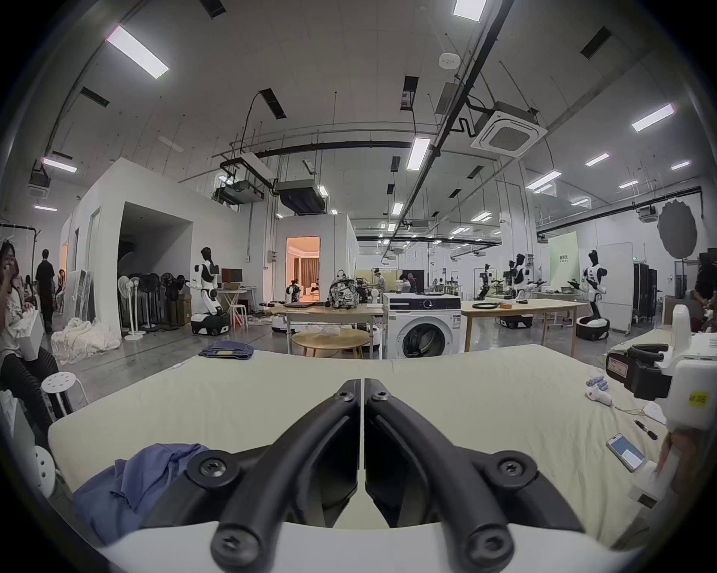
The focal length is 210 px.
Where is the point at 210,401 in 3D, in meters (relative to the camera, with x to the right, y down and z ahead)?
(-0.489, 0.377, 0.520)

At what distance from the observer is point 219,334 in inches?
124.47

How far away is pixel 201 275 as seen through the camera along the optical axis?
9.903ft

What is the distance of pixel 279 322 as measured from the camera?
3915 mm

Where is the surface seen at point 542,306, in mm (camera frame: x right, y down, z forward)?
(1809, 193, 1577)

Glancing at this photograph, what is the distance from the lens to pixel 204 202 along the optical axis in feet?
13.404

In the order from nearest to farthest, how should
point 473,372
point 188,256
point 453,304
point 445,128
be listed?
1. point 473,372
2. point 453,304
3. point 445,128
4. point 188,256

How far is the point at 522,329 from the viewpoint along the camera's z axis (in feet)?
11.751

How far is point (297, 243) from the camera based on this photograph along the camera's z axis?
6694 mm

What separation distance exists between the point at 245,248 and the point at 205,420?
6.364m

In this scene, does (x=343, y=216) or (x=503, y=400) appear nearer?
(x=503, y=400)

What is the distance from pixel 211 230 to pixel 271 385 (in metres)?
5.378

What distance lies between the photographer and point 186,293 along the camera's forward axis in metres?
3.803

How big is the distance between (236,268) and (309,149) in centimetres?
358.2

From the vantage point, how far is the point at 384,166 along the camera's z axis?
697.2 centimetres

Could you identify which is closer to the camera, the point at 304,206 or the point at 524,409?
the point at 524,409

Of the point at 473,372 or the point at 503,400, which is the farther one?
the point at 473,372

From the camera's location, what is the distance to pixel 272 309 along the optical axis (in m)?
1.708

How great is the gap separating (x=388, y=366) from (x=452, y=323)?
32.37 inches

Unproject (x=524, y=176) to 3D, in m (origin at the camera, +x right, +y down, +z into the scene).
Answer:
(5.721, -3.838, 5.241)

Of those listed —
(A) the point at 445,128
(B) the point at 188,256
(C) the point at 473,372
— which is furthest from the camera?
(B) the point at 188,256

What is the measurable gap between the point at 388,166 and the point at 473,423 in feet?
26.868

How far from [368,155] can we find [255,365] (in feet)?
24.112
